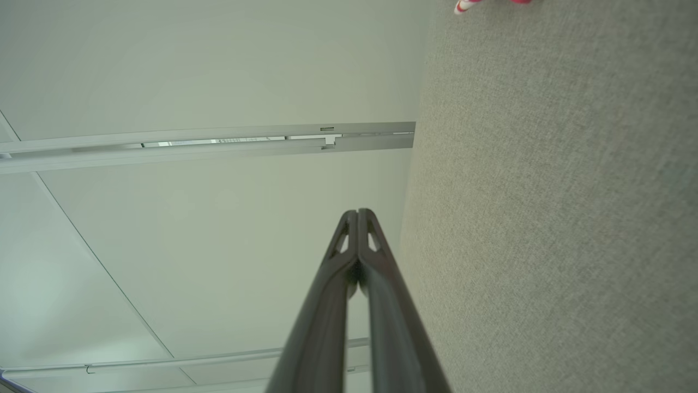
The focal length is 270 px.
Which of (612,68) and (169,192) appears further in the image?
(169,192)

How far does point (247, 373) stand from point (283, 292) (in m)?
0.575

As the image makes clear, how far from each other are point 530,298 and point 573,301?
0.109ft

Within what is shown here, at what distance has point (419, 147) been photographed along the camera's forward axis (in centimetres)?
36.2

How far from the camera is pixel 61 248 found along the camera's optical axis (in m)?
0.746

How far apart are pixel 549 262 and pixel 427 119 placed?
209 millimetres

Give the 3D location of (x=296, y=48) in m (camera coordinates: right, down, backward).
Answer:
(-0.104, -0.303, -0.546)

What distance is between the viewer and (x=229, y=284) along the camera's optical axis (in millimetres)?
879

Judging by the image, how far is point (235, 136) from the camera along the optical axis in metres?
0.631

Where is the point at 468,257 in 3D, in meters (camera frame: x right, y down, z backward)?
(0.112, 0.057, -0.249)

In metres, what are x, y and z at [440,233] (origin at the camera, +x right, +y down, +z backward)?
(0.106, 0.042, -0.305)

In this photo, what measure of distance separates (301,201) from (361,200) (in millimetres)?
165

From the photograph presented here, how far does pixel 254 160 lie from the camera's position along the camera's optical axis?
662 mm

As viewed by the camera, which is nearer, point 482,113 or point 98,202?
point 482,113

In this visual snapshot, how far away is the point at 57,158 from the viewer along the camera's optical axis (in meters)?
0.615

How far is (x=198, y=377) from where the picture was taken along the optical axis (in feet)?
3.810

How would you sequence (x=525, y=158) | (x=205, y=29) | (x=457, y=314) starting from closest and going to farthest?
(x=525, y=158) < (x=457, y=314) < (x=205, y=29)

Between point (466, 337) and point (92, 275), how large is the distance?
42.18 inches

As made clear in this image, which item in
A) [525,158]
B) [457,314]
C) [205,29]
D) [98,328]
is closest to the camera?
[525,158]

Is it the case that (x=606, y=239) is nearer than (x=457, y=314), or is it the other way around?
(x=606, y=239)

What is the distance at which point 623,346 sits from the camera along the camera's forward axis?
12.3 cm

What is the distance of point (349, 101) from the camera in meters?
0.607

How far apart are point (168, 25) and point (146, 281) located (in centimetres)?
75.6
